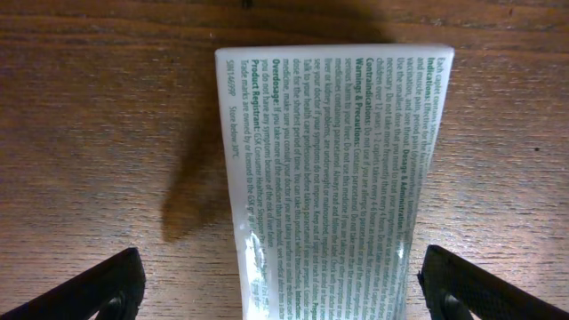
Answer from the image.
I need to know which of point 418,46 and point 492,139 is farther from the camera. point 492,139
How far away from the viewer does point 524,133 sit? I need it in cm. ~9.7 centimeters
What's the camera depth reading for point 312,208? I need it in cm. ~7.0 centimeters
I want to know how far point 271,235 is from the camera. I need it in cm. ~7.3 centimeters
